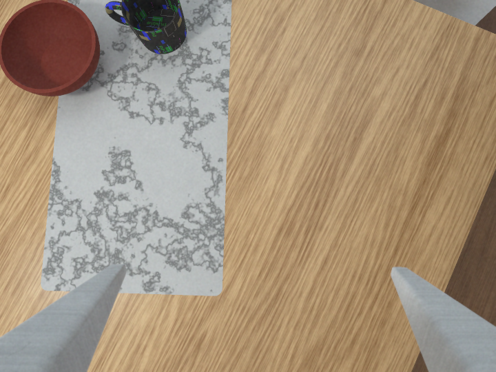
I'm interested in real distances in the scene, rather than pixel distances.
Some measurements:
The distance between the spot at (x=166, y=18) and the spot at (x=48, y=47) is 17.4 cm.
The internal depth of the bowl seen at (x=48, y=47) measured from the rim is 4.5 cm.
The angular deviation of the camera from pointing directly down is 7 deg.
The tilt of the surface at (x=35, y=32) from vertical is 36 deg.
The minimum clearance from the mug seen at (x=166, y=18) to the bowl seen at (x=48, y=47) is 2.4 cm.
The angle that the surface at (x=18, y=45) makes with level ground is 65 deg.
